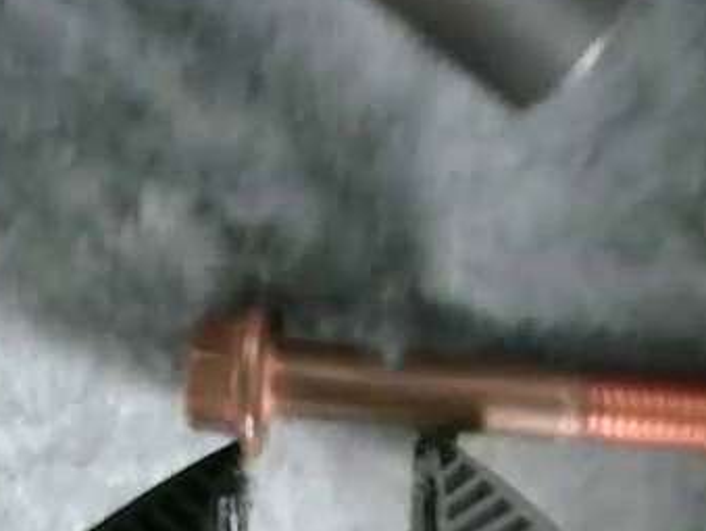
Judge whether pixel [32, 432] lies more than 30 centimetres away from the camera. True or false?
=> false
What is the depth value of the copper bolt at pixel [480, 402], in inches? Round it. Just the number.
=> 5
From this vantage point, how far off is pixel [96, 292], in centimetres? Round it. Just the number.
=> 12
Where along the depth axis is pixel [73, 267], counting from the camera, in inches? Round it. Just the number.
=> 5
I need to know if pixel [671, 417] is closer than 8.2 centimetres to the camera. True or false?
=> false
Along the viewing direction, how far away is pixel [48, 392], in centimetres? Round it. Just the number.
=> 14
